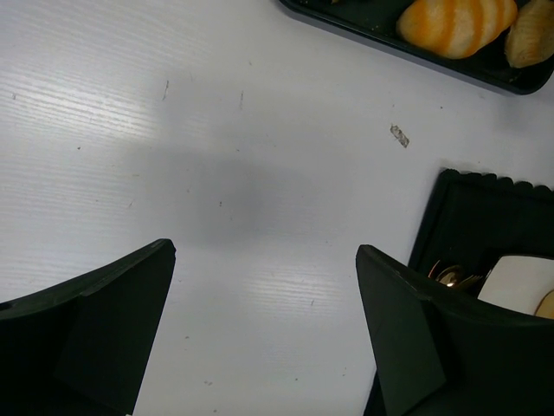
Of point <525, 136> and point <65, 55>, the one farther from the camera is point <525, 136>.
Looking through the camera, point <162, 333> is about 34 centimeters away.
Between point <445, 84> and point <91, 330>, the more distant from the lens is point <445, 84>.
